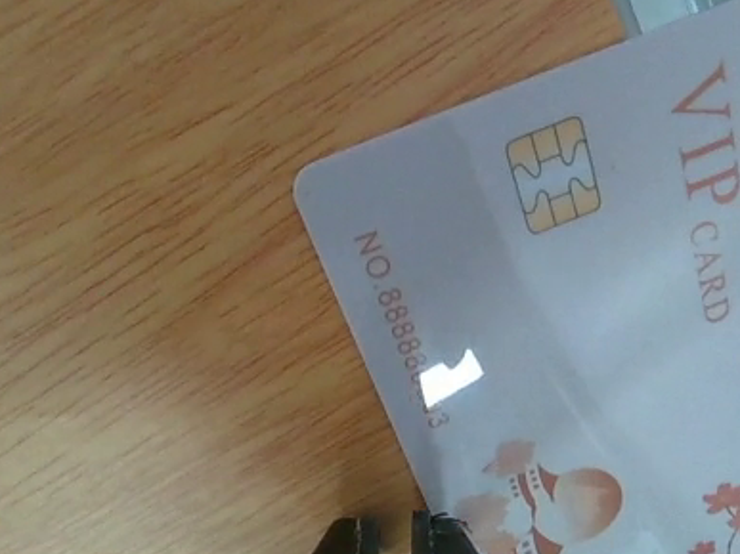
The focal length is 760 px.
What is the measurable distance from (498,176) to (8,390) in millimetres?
58

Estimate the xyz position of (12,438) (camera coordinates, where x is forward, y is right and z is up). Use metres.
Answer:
(0.085, -0.040, -0.018)

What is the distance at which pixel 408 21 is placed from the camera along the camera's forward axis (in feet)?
0.240

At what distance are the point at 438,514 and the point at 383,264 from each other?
0.118 ft

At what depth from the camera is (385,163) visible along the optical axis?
0.078 metres

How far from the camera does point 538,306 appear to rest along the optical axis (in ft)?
0.284

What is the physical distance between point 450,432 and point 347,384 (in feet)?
0.048

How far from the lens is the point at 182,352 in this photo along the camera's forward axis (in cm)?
8.3

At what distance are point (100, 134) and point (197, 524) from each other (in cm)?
4.9

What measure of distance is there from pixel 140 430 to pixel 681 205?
67 millimetres

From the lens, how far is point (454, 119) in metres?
0.077

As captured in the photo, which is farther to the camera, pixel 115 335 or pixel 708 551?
pixel 708 551

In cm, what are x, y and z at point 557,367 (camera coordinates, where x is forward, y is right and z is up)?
(9.0, 2.3, -1.1)

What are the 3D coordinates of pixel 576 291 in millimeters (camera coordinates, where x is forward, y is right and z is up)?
(87, 24, -2)

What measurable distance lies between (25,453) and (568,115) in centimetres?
7.1

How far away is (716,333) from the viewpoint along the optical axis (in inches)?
3.60

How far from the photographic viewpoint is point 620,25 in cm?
7.6

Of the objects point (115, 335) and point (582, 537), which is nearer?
point (115, 335)

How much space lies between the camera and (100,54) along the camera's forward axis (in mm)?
71

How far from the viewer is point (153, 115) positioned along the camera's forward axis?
0.241ft
